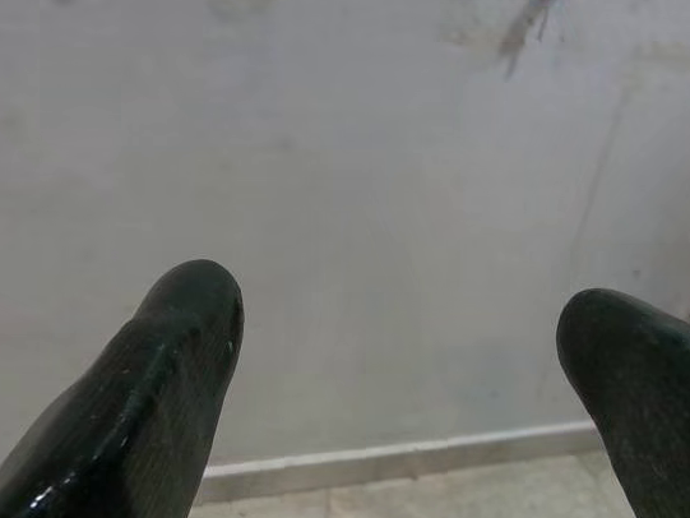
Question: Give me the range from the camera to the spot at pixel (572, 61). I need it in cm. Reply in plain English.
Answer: The depth is 68.0 centimeters.

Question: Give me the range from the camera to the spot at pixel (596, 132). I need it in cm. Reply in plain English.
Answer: The depth is 74.6 centimeters.

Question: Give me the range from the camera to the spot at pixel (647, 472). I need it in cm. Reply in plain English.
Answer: The depth is 7.3 centimeters.

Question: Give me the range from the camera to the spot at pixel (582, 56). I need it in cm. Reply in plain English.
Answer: The depth is 67.9 centimeters.

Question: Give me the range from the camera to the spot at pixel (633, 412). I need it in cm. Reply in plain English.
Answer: The depth is 7.7 centimeters.

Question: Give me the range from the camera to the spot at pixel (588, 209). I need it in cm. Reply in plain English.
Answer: The depth is 80.0 centimeters.

